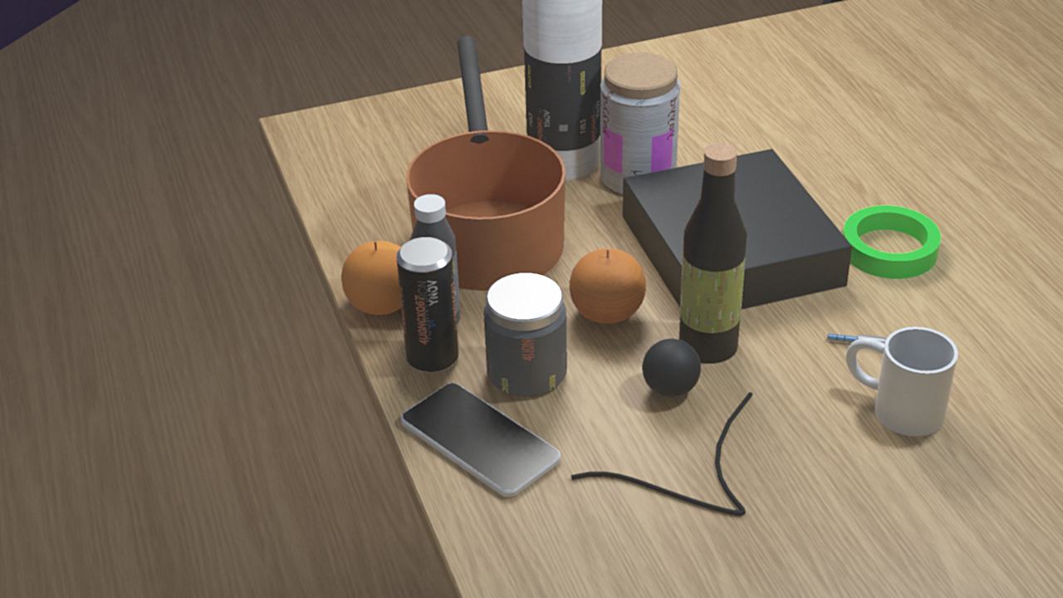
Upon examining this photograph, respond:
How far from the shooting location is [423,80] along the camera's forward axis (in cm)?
373.0

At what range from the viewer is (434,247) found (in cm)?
144.4

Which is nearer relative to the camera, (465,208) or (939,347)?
(939,347)

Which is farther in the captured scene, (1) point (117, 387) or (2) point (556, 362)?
(1) point (117, 387)

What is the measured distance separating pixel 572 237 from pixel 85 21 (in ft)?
8.945

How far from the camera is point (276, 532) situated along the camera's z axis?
255.7cm

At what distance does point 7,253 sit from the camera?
3.204 meters

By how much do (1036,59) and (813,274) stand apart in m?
0.603

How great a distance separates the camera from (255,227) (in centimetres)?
325.6

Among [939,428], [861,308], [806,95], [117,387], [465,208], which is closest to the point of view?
[939,428]

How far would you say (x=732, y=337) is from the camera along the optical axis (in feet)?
4.903

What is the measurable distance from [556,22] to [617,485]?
542mm

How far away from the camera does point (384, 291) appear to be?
153.4 cm

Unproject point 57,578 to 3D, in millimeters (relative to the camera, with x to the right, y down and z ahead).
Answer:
(-780, 460, 2488)

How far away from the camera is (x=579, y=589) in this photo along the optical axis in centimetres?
128.1

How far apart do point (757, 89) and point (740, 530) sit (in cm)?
76.1

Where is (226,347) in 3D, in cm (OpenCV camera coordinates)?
(-59.4, 9.5, 294.3)

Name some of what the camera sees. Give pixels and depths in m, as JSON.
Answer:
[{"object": "can", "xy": [428, 304], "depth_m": 1.445}, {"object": "pot", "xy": [493, 188], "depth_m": 1.721}]
